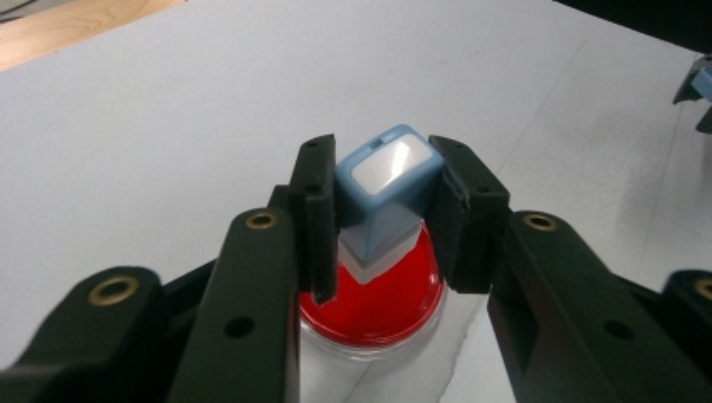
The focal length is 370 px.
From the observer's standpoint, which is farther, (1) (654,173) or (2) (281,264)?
(1) (654,173)

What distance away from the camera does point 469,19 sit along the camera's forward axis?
350mm

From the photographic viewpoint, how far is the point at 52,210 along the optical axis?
18.1cm

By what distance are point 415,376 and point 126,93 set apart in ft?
0.793

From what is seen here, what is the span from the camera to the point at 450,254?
84mm

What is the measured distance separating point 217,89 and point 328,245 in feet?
0.692

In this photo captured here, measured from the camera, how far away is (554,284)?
0.185 ft

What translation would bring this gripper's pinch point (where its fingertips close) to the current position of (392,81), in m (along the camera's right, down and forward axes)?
(0.023, -0.087, 0.170)

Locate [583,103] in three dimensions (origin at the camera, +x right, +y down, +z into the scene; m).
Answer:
(0.181, -0.079, 0.289)

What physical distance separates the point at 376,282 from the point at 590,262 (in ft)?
0.367

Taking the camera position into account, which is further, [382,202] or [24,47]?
[24,47]

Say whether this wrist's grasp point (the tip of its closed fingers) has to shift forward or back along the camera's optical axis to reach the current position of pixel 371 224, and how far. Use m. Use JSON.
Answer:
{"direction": "back", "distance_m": 0.018}

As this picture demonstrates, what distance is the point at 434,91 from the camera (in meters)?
0.277

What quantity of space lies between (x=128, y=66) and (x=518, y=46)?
319 mm

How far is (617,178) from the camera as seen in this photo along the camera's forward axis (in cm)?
24.2

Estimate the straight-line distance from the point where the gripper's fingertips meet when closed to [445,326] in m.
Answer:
0.096

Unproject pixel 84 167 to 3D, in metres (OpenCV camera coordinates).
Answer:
(-0.149, -0.019, 0.199)

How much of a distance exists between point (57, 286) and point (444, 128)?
232 mm

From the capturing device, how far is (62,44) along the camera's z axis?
0.918ft

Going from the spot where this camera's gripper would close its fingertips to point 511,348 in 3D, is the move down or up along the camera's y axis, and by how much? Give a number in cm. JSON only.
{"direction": "down", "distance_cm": 3.3}

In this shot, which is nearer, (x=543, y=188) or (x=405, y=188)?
(x=405, y=188)

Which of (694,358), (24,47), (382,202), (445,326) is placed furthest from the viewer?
(24,47)

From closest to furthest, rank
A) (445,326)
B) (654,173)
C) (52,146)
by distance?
(445,326), (52,146), (654,173)

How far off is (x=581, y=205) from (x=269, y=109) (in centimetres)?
20.9

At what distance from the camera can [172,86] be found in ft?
0.803

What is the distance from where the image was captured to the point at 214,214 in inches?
7.54

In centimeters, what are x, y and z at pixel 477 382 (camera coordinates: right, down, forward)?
(5.3, 7.8, 15.7)
